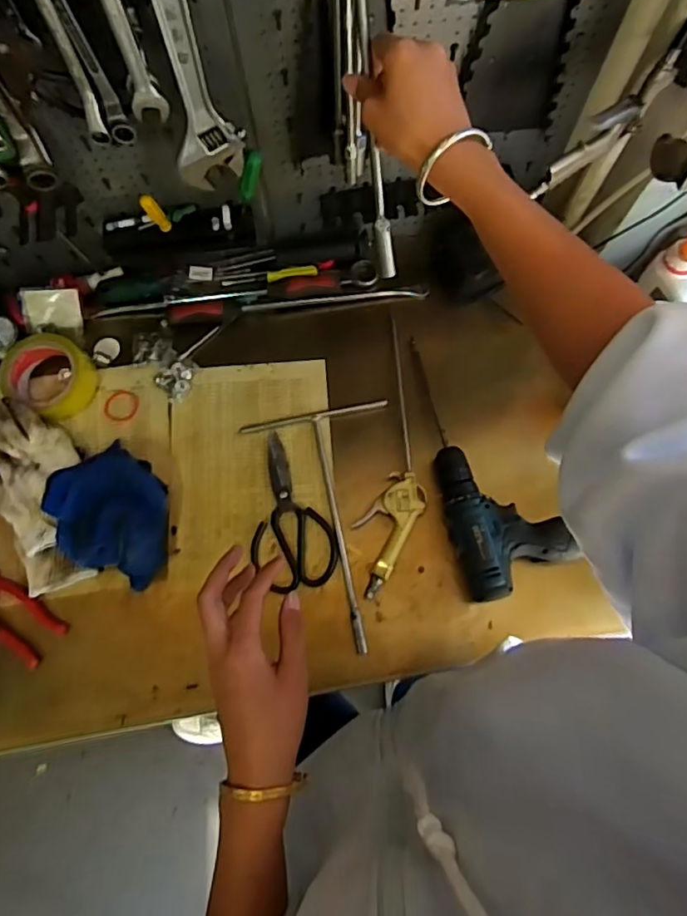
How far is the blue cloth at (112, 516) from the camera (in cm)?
69.1
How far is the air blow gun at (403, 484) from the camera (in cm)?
74.2
